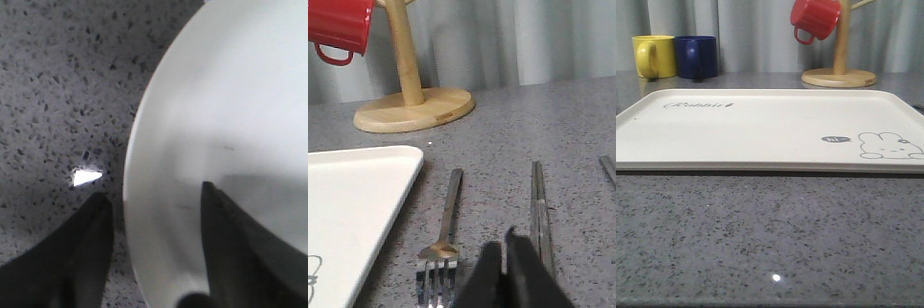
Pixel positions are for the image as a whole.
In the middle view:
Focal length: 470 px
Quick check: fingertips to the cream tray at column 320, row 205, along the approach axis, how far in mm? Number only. 242
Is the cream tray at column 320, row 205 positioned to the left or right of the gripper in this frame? left
